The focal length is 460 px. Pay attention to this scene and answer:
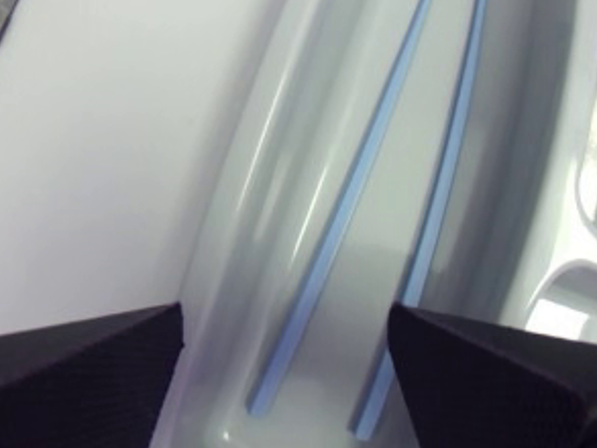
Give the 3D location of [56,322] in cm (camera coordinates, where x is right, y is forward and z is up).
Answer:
(-10.2, 17.4, -4.3)

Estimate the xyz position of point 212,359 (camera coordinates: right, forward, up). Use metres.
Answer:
(-0.026, 0.137, -0.042)

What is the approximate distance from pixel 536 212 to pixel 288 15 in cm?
8.7

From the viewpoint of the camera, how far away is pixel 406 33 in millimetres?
166

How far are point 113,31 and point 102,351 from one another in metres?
0.17

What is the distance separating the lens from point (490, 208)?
147 mm

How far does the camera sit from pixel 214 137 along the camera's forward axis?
17.3cm

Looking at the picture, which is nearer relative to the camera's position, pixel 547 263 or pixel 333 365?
pixel 547 263

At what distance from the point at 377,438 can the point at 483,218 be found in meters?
0.08

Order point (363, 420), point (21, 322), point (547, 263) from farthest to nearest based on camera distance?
point (21, 322) → point (363, 420) → point (547, 263)

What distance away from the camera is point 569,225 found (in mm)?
107

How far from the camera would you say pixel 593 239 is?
106 millimetres

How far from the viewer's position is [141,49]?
0.600 ft

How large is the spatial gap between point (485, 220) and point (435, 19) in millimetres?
83

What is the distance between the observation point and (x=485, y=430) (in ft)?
0.22

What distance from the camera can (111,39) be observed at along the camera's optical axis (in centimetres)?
18.6

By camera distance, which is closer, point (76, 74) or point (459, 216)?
point (459, 216)
